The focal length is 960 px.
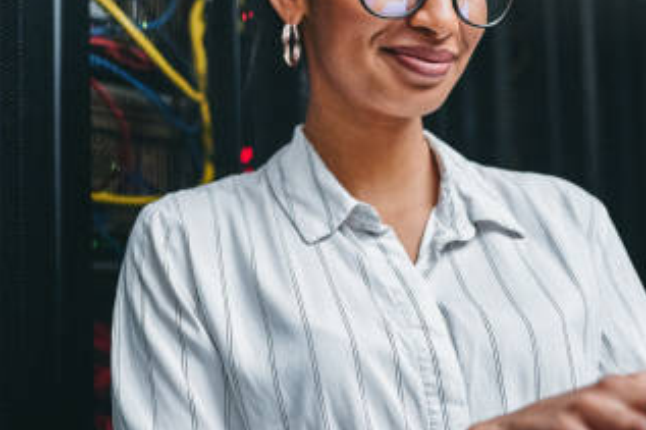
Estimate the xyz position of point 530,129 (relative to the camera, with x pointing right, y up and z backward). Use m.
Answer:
(0.54, 0.22, -2.53)

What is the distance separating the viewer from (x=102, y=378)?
1172mm

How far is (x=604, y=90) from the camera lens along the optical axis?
3486mm

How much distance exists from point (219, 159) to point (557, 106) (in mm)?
1663

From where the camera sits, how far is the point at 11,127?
1021 mm

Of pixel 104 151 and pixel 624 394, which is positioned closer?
pixel 624 394

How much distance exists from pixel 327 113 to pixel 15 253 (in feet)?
1.19

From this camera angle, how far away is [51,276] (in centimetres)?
104

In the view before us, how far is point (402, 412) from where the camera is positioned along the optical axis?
0.87m

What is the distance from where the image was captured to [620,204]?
3.58m

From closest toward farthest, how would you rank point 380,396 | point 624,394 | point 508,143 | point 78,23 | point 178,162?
point 624,394, point 380,396, point 78,23, point 178,162, point 508,143

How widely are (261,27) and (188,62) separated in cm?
13

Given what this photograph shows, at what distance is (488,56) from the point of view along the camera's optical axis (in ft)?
7.07

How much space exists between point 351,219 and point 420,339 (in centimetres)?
15

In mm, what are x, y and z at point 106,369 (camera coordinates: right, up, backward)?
(-265, -190, -1183)

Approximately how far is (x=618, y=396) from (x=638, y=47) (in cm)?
396

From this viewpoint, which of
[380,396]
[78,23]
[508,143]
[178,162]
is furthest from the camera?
[508,143]

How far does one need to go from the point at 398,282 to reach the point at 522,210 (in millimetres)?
193

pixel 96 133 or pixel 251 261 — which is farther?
pixel 96 133

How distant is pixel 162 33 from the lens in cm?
130

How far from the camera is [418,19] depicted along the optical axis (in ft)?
3.02

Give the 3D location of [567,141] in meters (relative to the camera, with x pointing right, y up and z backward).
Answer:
(0.74, 0.22, -2.91)

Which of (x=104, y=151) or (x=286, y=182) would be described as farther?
(x=104, y=151)
